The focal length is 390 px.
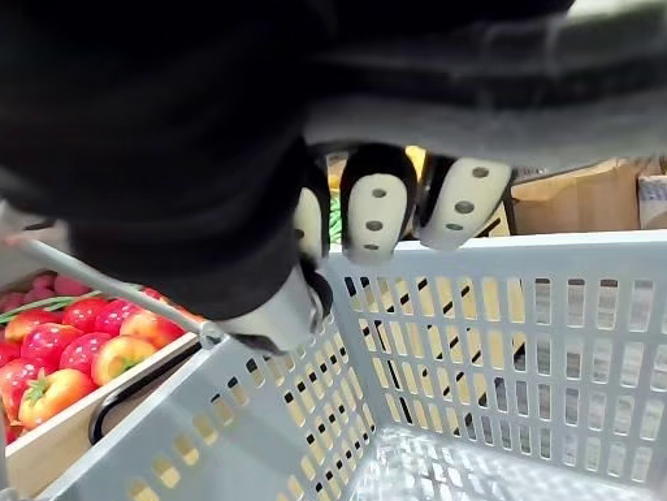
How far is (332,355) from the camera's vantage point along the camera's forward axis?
32.2cm

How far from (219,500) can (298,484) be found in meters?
0.077

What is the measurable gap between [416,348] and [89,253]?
270 millimetres

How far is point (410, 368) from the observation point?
31.4 centimetres

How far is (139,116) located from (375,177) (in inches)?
2.10

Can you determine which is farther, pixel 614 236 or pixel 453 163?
pixel 614 236

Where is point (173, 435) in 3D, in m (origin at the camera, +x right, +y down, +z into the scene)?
(-0.086, 0.100, 0.201)

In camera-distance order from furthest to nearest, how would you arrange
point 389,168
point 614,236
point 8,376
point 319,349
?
point 8,376 → point 319,349 → point 614,236 → point 389,168

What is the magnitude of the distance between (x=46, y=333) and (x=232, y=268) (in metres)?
0.554

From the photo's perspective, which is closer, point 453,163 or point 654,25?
point 654,25

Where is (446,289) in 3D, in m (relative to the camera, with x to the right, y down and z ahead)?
(0.075, 0.026, 0.266)

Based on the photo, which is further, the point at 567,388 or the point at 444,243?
the point at 567,388

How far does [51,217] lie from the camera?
5.8 cm

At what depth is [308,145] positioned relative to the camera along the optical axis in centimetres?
6.6

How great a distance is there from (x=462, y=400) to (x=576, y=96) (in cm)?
29.8

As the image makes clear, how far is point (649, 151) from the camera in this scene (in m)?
0.059

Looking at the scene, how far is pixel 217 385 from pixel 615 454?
0.269m

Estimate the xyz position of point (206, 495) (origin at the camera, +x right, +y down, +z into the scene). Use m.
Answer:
(-0.072, 0.139, 0.210)

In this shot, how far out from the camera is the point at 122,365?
1.304 feet

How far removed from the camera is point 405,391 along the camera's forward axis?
1.087 feet

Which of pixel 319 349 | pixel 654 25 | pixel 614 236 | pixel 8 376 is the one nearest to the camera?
pixel 654 25

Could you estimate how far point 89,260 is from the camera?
0.066 metres

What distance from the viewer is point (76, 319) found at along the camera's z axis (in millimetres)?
534
